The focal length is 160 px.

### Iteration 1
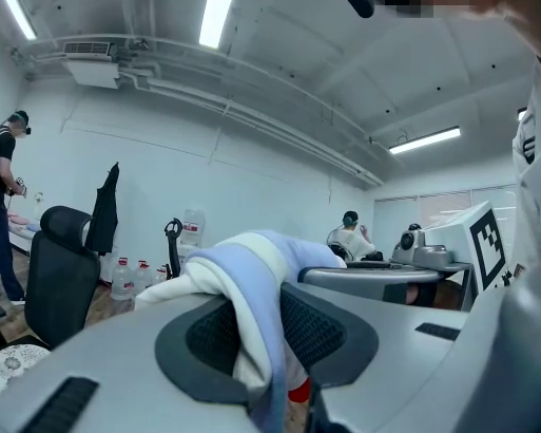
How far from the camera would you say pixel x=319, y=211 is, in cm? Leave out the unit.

296

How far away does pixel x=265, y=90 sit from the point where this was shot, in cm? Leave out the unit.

188


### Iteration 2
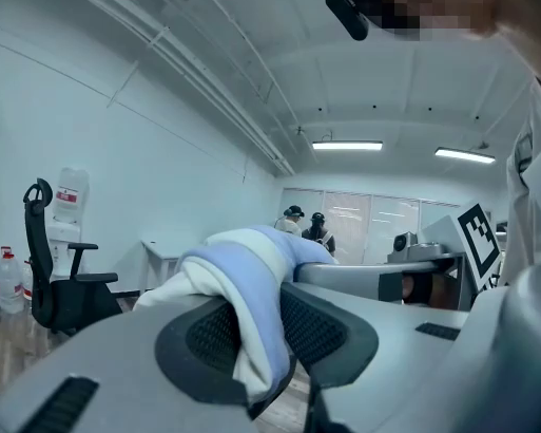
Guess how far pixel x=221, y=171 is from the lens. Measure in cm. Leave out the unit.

242

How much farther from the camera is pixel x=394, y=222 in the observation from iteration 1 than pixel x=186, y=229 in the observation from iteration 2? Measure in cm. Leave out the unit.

92

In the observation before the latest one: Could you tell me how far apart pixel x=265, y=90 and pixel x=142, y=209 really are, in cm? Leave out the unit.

234

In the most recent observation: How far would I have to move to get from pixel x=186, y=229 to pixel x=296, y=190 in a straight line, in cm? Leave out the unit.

263

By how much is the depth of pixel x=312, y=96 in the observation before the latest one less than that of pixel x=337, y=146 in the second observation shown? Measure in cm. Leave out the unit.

76

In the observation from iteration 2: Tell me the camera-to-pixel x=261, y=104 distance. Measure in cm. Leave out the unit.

268

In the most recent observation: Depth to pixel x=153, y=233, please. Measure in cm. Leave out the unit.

160

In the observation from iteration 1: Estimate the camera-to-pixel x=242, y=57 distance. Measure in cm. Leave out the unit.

165

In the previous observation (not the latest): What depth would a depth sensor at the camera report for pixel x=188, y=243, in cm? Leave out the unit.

180

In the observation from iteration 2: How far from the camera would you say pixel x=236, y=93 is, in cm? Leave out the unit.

215

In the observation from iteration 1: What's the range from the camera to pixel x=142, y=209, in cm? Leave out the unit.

168

